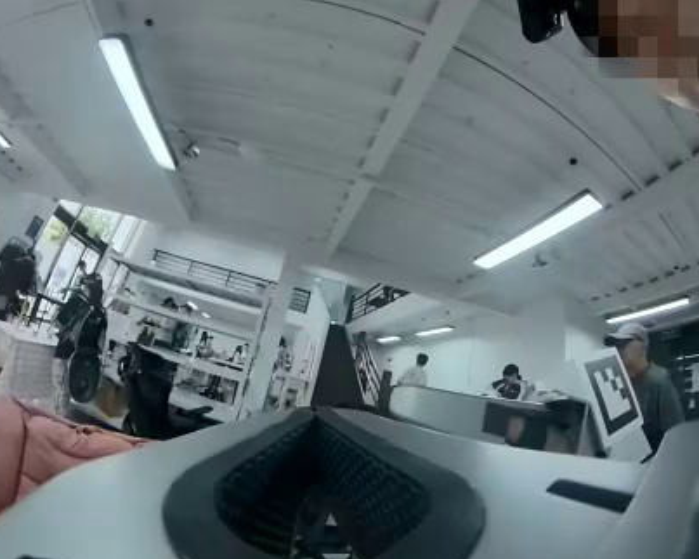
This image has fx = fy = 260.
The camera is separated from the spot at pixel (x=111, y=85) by 129 centimetres.
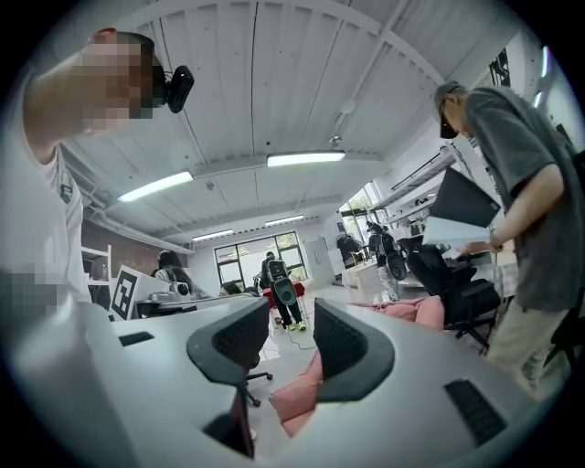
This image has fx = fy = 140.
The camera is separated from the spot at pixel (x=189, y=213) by 282 centimetres.
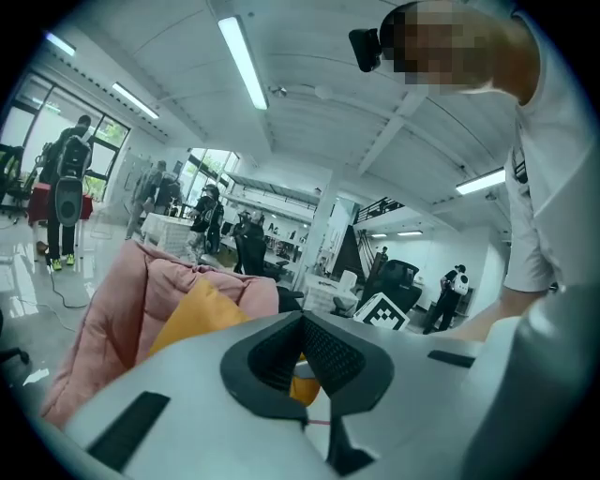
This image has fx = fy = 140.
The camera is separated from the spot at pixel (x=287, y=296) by 110 centimetres.
